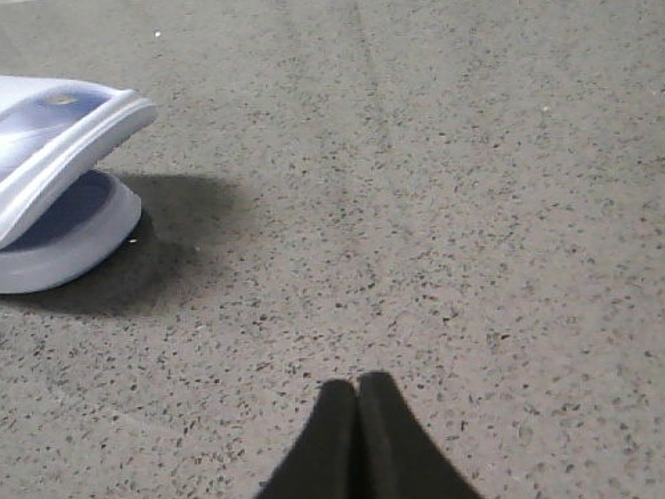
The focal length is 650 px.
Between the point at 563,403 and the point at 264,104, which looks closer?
the point at 563,403

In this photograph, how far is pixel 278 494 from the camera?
78mm

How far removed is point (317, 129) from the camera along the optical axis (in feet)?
1.19

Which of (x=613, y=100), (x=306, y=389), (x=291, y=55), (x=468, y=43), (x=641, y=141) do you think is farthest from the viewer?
(x=291, y=55)

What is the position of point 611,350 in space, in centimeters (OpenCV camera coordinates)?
(9.0, 3.3, 20.8)

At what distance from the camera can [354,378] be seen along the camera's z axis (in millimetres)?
229

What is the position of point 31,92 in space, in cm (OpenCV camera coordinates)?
(-12.2, -6.4, 27.3)

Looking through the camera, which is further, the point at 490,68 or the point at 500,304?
the point at 490,68

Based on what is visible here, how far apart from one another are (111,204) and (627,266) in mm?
230

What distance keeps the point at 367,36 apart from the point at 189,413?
28.9cm

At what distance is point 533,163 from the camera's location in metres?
0.29

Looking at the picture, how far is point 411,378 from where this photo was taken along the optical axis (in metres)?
0.22

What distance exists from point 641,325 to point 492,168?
0.11 m

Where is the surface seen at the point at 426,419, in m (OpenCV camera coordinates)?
(0.030, 0.055, 0.209)

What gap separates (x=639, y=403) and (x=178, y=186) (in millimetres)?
254

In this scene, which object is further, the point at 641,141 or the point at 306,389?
the point at 641,141

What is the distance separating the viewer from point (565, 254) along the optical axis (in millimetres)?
244

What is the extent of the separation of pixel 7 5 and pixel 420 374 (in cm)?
71.9

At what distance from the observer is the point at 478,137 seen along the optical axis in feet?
1.03

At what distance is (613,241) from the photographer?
242 mm

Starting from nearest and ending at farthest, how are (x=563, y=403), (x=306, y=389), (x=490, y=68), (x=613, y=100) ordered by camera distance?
1. (x=563, y=403)
2. (x=306, y=389)
3. (x=613, y=100)
4. (x=490, y=68)

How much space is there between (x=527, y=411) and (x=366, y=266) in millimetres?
94

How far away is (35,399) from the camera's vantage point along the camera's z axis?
267 mm
